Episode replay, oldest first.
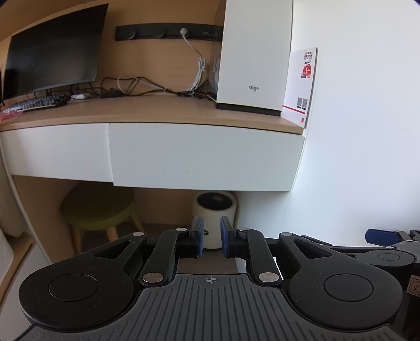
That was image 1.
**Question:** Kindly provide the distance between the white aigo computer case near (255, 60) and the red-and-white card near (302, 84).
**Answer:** about 6.0 inches

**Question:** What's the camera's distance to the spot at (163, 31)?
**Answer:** about 27.9 inches

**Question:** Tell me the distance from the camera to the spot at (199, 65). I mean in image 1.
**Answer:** about 31.3 inches

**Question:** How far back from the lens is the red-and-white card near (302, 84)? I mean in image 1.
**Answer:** about 16.4 inches

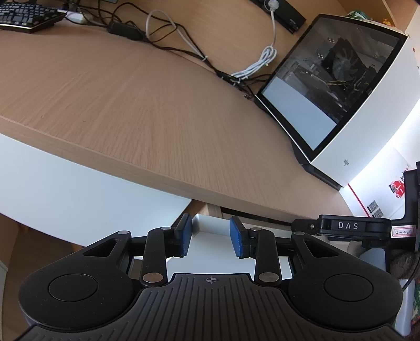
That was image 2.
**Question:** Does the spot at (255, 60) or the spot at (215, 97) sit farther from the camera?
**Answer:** the spot at (255, 60)

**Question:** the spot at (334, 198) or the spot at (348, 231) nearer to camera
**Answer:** the spot at (348, 231)

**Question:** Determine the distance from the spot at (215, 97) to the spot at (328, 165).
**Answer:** about 10.5 inches

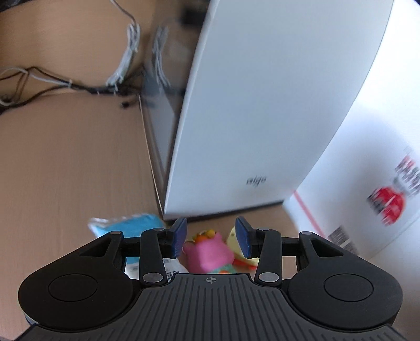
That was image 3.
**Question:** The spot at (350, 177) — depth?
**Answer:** about 7.0 inches

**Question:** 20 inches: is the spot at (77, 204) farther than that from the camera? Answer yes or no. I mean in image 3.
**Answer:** no

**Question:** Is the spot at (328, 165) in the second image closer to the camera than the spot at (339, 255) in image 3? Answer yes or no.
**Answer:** no

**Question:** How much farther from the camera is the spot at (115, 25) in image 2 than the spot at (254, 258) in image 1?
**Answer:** 10.8 inches

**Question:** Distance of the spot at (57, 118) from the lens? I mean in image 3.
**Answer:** about 12.4 inches

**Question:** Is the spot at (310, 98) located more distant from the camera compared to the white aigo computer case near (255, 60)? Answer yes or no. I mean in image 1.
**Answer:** no

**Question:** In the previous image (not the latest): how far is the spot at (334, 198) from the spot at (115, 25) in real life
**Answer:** about 27.2 inches

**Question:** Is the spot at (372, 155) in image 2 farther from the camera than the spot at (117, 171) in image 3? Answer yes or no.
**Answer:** yes

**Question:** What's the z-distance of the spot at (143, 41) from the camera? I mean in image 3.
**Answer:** about 15.6 inches

